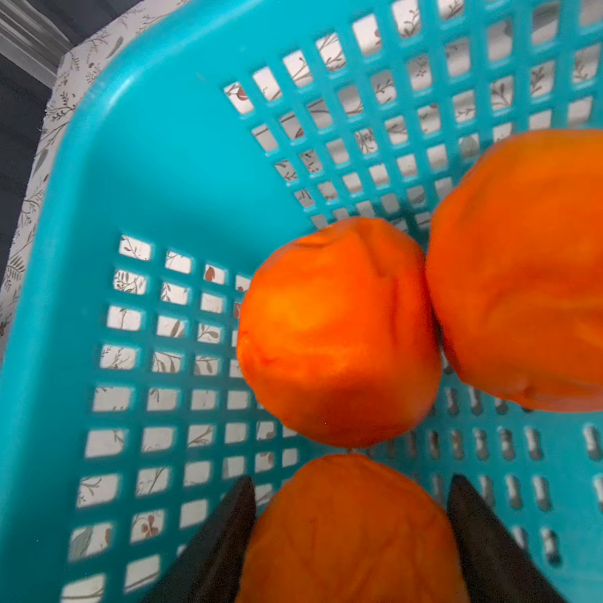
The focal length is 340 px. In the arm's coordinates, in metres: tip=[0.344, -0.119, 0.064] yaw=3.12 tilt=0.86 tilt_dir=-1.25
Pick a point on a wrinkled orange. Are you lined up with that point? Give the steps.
Wrinkled orange: pixel (350, 543)
Where the gripper would land if it went straight down: (349, 492)
Offset right in the image ~ 0.010 m
Offset up in the image ~ -0.005 m
Image right, in the arm's axes = (cos(yaw), sin(yaw)) = (cos(3.12), sin(3.12)) = (-1.000, 0.022)
Image up, in the arm's axes = (-sin(yaw), cos(yaw)) = (-0.022, -1.000)
Move = offset right * image right + offset up * image up = 0.010 * (-1.000, 0.022) + (-0.005) * (-0.022, -1.000) = (-0.010, 0.005) m
New position = tip + move = (0.344, -0.119) + (-0.010, 0.005) = (0.334, -0.114) m
Distance to move = sqrt((-0.010)**2 + 0.005**2) = 0.011 m
Lined up (within 0.02 m)? 0.011 < 0.02, so yes
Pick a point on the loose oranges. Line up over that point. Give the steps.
Loose oranges: pixel (586, 272)
Where the gripper would land if it went straight down: (349, 492)
Offset right in the image ~ 0.060 m
Offset up in the image ~ 0.043 m
Image right, in the arm's axes = (cos(yaw), sin(yaw)) = (cos(3.12), sin(3.12)) = (-1.000, 0.022)
Image up, in the arm's axes = (-sin(yaw), cos(yaw)) = (-0.022, -1.000)
Move = offset right * image right + offset up * image up = 0.060 * (-1.000, 0.022) + 0.043 * (-0.022, -1.000) = (-0.061, -0.042) m
New position = tip + move = (0.344, -0.119) + (-0.061, -0.042) = (0.283, -0.161) m
Distance to move = sqrt((-0.061)**2 + (-0.042)**2) = 0.074 m
Lined up already (within 0.02 m)? 0.074 >= 0.02, so no
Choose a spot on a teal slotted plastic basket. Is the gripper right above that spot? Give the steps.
Teal slotted plastic basket: pixel (38, 312)
Where the gripper would land if it went straight down: (349, 492)
Offset right in the image ~ -0.060 m
Offset up in the image ~ 0.041 m
Image right, in the arm's axes = (cos(yaw), sin(yaw)) = (cos(3.12), sin(3.12)) = (-1.000, 0.022)
Image up, in the arm's axes = (-sin(yaw), cos(yaw)) = (-0.022, -1.000)
Move = offset right * image right + offset up * image up = -0.060 * (-1.000, 0.022) + 0.041 * (-0.022, -1.000) = (0.059, -0.042) m
New position = tip + move = (0.344, -0.119) + (0.059, -0.042) = (0.403, -0.161) m
Distance to move = sqrt(0.059**2 + (-0.042)**2) = 0.072 m
Lined up (within 0.02 m)? 0.072 >= 0.02, so no
